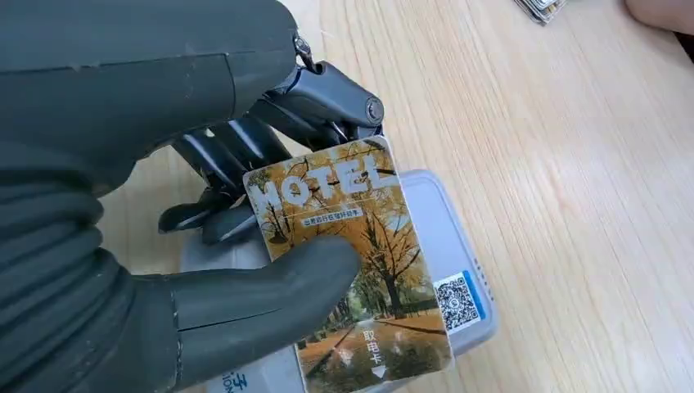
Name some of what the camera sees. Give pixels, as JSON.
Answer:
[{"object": "blue QR sticker", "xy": [458, 303]}]

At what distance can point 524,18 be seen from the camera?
0.349 meters
